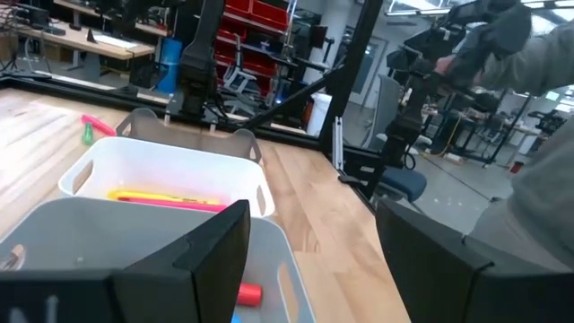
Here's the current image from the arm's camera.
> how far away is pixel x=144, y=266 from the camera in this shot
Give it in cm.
5.9 centimeters
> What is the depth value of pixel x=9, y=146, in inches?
16.1 inches
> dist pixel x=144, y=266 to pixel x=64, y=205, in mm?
230 millimeters
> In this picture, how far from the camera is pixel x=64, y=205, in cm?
23.1 centimeters
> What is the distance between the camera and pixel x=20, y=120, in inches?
19.2 inches
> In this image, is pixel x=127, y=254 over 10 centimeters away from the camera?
yep
